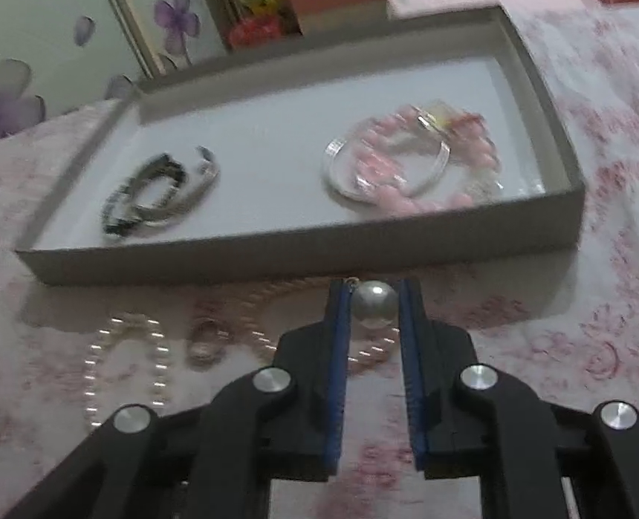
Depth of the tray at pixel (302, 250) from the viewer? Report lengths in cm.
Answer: 19 cm
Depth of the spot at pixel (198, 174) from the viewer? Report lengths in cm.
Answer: 30 cm
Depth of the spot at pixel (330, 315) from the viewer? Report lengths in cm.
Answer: 11 cm
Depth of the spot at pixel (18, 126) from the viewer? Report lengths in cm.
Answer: 99 cm
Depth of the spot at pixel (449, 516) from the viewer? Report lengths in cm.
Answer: 13 cm
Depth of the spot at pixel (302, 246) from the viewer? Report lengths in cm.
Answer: 19 cm
